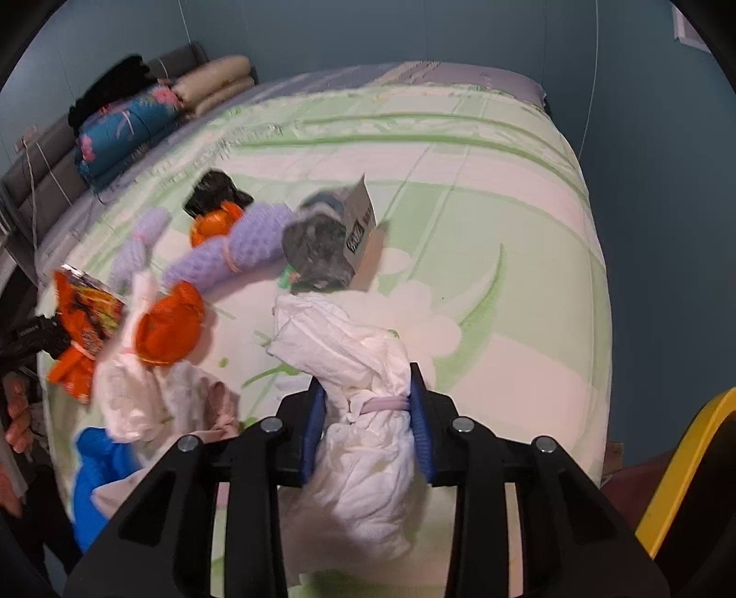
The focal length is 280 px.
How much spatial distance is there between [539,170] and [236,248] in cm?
28.5

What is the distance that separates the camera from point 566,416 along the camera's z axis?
111mm

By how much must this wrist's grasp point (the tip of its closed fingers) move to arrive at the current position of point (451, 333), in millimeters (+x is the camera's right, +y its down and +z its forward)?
(42, -18, 14)

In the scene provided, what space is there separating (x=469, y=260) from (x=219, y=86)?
1.891 m

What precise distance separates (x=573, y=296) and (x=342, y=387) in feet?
0.505

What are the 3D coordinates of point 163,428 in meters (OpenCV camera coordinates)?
(-0.135, 0.087, 0.137)

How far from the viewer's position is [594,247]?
0.620 ft

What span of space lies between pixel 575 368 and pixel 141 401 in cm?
25.8

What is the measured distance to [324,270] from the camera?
17.0 cm

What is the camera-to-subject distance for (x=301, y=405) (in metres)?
0.092

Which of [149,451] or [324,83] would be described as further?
[324,83]

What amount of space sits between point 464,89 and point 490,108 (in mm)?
150

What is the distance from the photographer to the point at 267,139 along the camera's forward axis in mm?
423

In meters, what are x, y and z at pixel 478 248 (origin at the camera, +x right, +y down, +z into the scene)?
(0.072, -0.033, 0.174)

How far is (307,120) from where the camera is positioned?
440 millimetres

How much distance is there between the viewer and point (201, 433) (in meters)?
0.115

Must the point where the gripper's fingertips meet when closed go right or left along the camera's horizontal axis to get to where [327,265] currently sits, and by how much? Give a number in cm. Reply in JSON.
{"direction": "left", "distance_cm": 2.5}

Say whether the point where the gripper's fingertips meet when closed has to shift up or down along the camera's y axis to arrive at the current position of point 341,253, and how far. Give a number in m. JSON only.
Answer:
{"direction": "up", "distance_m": 0.062}

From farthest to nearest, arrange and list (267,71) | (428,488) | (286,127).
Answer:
1. (267,71)
2. (286,127)
3. (428,488)

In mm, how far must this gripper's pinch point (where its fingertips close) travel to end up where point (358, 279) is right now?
71

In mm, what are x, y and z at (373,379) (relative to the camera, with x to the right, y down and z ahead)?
(2, 32, 108)

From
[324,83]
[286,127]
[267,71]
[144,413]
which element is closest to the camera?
[144,413]

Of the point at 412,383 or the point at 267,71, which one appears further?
the point at 267,71

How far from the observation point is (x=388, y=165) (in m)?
0.268

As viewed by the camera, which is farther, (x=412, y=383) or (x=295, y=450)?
(x=412, y=383)

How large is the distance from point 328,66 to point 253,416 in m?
1.845

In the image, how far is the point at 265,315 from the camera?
7.24 inches
